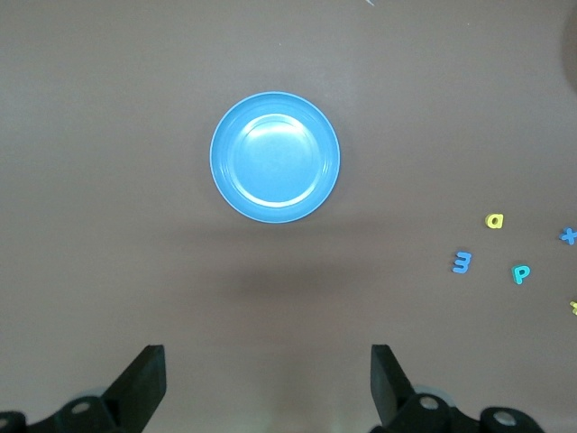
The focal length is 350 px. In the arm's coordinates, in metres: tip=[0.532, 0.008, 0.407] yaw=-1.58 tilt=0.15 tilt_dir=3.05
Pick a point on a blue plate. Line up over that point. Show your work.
Blue plate: at (275, 153)
Spot straight below the gripper: (287, 200)
Gap right in the picture ~ -0.018 m
Gap up in the picture ~ 0.074 m
Picture right, in the arm's axes = (cos(yaw), sin(yaw)) = (cos(-1.58), sin(-1.58)) = (-0.009, -1.000)
Picture up, in the arm's axes = (-sin(yaw), cos(yaw)) = (1.000, -0.009)
Move = gap right * picture right + gap up * picture up = -0.018 * (-0.009, -1.000) + 0.074 * (1.000, -0.009) = (0.074, 0.017) m
Target = tip + move = (0.532, 0.008) + (0.074, 0.017) = (0.606, 0.025) m
Distance to move = sqrt(0.074**2 + 0.017**2) = 0.076 m
Lined up already (within 0.02 m)? 0.076 >= 0.02, so no
